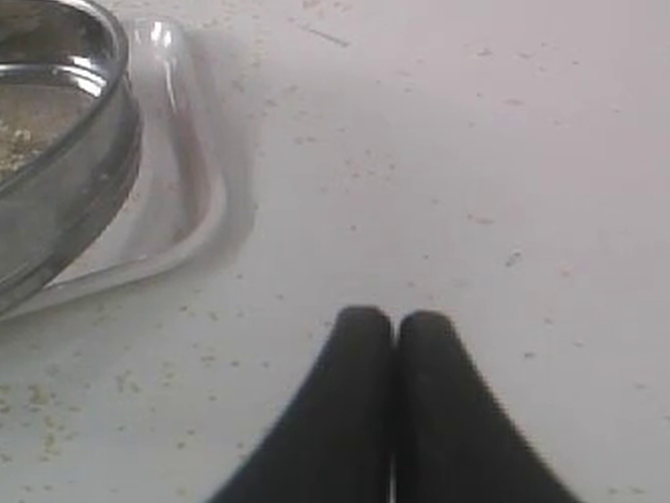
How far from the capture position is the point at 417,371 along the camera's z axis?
101 mm

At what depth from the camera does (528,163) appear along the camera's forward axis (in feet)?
1.28

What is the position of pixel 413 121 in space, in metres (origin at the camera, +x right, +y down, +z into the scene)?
(0.034, -0.056, 0.423)

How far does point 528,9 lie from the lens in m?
0.47

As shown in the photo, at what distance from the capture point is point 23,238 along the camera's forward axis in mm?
347

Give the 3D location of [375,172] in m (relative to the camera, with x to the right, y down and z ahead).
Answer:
(0.016, -0.032, 0.402)

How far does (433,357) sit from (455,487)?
0.02 meters

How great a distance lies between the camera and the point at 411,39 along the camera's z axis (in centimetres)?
46.9

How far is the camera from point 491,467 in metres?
0.08

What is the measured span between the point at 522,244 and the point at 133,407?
0.14m

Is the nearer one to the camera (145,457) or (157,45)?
(145,457)

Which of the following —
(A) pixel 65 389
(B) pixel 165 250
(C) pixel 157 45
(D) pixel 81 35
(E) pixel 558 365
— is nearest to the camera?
(E) pixel 558 365

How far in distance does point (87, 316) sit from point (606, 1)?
0.28 meters

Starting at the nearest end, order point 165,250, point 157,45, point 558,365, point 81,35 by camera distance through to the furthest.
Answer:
point 558,365
point 165,250
point 81,35
point 157,45

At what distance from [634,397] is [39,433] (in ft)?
0.62

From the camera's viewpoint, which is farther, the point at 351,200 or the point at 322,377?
the point at 351,200

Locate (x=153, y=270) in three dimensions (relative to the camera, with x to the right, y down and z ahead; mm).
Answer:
(-66, 6, 372)

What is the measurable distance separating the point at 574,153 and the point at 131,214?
17.9 cm

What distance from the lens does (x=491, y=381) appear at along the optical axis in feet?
1.05

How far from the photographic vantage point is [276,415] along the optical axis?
326 mm

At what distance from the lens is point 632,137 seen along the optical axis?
0.39 m

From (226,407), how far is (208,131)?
0.14m

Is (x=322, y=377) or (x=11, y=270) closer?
(x=322, y=377)
